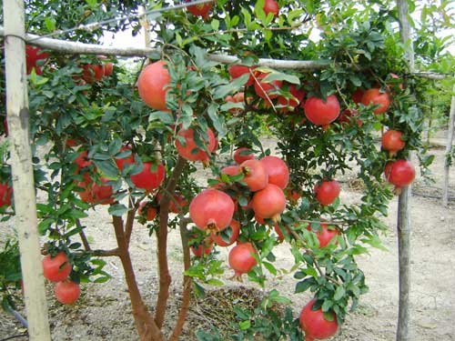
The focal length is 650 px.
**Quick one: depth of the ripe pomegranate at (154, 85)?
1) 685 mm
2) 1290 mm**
2) 1290 mm

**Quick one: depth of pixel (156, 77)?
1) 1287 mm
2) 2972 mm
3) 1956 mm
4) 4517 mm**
1) 1287 mm

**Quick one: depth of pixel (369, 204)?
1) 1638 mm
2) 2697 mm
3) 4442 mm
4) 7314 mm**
1) 1638 mm

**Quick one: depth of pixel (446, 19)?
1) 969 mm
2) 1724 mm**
2) 1724 mm

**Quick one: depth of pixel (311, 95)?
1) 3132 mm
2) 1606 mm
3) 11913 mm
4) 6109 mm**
2) 1606 mm

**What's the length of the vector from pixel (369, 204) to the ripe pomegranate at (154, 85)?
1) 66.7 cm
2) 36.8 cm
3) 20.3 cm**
1) 66.7 cm

